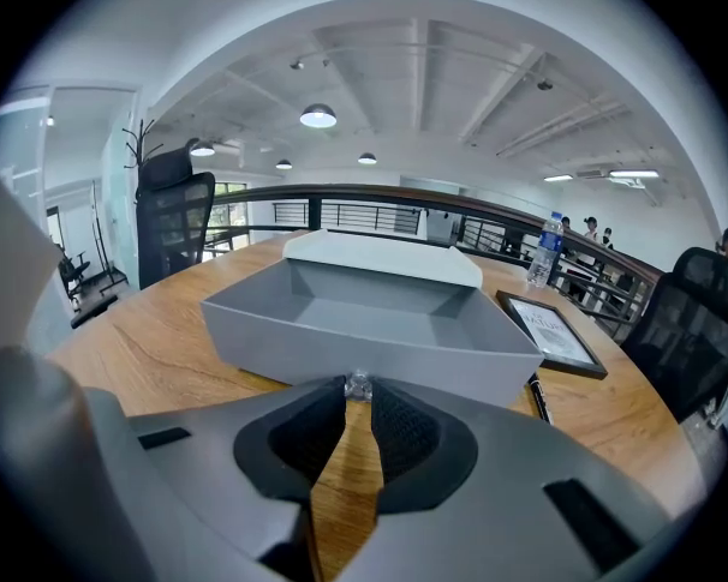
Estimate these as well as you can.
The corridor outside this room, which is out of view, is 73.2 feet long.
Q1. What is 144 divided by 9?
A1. It is 16.

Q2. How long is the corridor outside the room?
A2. The corridor is 73.2 feet long.

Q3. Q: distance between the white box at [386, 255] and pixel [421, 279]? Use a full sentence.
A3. Pixel [421, 279] lies at a distance from the white box at [386, 255] of about 5.1 cm.

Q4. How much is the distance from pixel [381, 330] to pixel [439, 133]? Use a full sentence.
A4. The straight-line distance between pixel [381, 330] and pixel [439, 133] is 641.5 cm.

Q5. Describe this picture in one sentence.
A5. A gripper reaches over a wooden table towards an open grey box, with a water bottle and a framed picture nearby, in a bright office-like space with mesh chairs and a railing.

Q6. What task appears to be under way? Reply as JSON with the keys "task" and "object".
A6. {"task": "gripping or moving the container by the small clear piece at its front", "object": "grey open container"}

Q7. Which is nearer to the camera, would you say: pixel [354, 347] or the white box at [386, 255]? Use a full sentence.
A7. Of the two, pixel [354, 347] and the white box at [386, 255], the one nearest the camera is pixel [354, 347].

